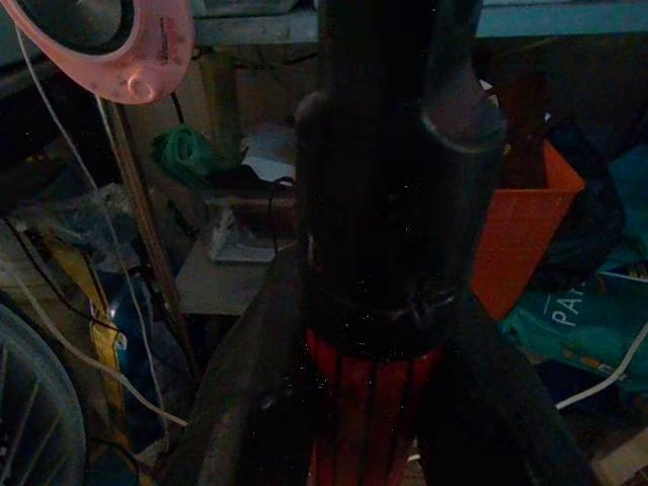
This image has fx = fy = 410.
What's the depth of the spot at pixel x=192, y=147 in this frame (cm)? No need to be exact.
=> 52 centimeters
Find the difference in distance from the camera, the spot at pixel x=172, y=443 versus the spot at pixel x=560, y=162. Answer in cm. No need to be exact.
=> 41 centimeters
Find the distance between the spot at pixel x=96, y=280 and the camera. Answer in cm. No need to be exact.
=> 66 centimeters
